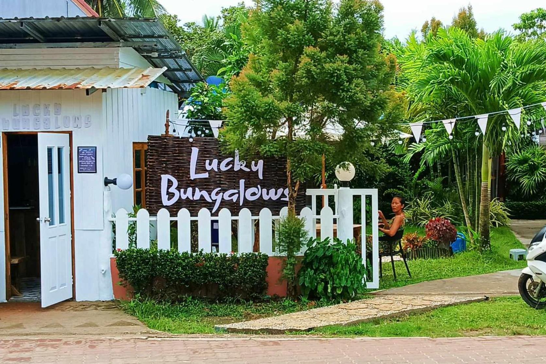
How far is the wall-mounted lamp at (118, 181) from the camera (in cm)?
835.9
